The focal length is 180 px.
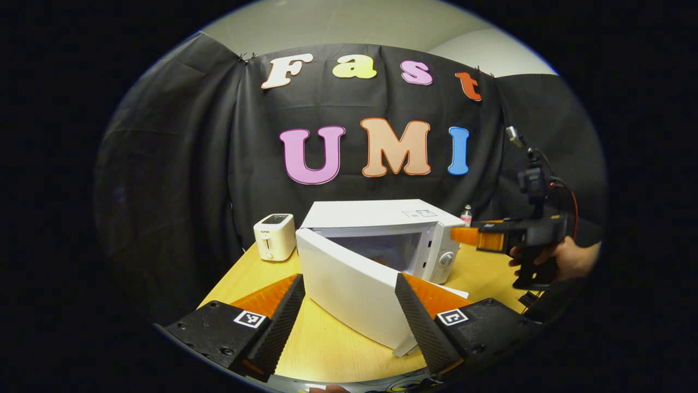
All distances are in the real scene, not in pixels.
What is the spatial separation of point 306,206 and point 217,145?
563 mm

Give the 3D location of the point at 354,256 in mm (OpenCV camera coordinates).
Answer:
(9, 96, 252)

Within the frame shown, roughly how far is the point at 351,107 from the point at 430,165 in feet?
1.610

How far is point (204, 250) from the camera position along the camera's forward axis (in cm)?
54.2

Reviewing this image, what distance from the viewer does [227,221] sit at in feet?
2.333

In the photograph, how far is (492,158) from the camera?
2.497 feet

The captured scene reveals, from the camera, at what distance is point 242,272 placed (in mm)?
474

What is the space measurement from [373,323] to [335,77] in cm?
104.6

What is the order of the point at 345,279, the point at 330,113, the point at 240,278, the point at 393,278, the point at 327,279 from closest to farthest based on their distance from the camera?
1. the point at 393,278
2. the point at 345,279
3. the point at 327,279
4. the point at 240,278
5. the point at 330,113

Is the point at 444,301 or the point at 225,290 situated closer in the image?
the point at 444,301

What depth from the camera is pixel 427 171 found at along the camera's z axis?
2.539ft

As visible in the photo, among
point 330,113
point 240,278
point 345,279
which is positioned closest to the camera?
point 345,279

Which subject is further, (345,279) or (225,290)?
(225,290)

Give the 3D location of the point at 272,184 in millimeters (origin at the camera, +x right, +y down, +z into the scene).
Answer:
(-355, -81, 754)

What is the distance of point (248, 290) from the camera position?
0.387 metres

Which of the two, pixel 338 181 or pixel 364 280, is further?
pixel 338 181

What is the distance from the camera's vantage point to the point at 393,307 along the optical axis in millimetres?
181

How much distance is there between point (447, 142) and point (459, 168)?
17.1 cm

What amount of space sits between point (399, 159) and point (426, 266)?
54.1 centimetres

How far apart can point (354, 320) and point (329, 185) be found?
0.621 m

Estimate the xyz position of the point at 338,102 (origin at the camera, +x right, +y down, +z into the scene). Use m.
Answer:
(-0.046, -0.522, 0.702)

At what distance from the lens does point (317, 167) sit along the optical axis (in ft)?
2.474

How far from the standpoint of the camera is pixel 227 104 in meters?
0.596
